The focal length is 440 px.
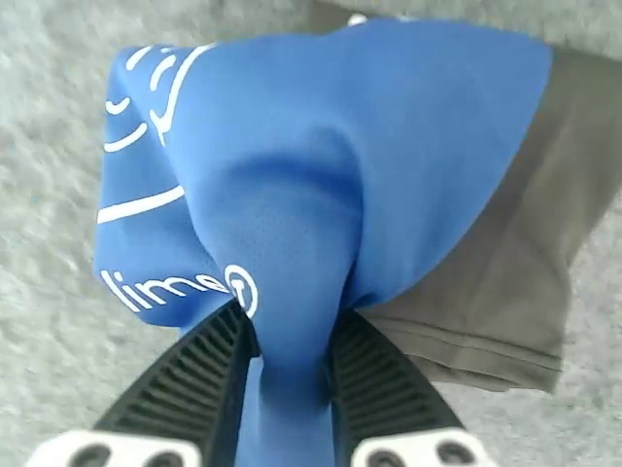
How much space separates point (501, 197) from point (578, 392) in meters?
0.161

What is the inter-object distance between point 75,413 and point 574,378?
30.4cm

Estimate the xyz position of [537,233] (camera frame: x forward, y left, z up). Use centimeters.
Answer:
(20.0, -9.9, 0.0)

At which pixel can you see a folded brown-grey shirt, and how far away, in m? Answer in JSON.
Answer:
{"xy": [515, 282], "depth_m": 0.208}

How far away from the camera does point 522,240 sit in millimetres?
201

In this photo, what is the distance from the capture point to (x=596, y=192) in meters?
0.195

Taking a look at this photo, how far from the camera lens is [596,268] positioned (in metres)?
0.247

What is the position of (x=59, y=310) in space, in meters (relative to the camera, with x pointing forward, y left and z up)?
(0.241, 0.143, -0.042)

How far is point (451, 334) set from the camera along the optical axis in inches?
8.44

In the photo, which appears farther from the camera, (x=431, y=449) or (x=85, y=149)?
(x=85, y=149)

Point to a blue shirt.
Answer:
(321, 165)

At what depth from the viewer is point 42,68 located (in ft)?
0.663

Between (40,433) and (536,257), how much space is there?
30.0 centimetres

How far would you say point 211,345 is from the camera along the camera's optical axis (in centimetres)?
10.4

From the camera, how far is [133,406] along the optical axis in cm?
8.5

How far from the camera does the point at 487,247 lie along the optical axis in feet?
0.664

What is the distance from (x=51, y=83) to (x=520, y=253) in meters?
0.232

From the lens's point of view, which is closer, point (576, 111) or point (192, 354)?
point (192, 354)

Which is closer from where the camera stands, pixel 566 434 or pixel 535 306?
pixel 535 306
